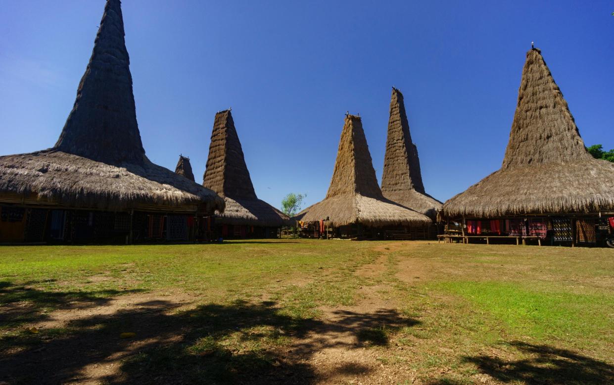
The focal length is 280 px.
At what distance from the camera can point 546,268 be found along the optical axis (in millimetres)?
7172

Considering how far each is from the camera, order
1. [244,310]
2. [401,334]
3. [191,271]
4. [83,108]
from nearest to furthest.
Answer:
[401,334]
[244,310]
[191,271]
[83,108]

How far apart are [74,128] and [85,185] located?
630 cm

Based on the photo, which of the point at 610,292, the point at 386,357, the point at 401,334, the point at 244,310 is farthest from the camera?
the point at 610,292

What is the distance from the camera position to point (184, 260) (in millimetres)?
8383

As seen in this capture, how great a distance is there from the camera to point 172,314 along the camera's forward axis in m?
3.32

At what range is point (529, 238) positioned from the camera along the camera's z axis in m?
17.1

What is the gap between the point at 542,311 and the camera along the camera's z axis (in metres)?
3.61

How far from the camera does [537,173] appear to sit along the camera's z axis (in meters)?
18.3

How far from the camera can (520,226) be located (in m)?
18.0

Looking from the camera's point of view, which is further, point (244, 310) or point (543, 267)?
point (543, 267)

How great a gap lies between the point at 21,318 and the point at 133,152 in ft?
63.9

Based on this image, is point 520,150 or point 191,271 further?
point 520,150

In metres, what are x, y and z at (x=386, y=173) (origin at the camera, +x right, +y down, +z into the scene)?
(10.09, -2.35, 35.59)

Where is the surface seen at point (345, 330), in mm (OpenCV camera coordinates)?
(403, 1458, 2973)

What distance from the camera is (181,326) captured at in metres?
2.95

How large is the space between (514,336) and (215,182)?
26962mm

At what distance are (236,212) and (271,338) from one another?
2276 centimetres

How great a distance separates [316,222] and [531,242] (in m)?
16.2

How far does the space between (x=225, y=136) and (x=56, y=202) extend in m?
15.1

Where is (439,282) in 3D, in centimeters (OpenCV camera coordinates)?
(256, 175, 545)

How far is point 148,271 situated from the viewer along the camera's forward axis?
6.21 metres

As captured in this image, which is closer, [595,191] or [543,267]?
[543,267]
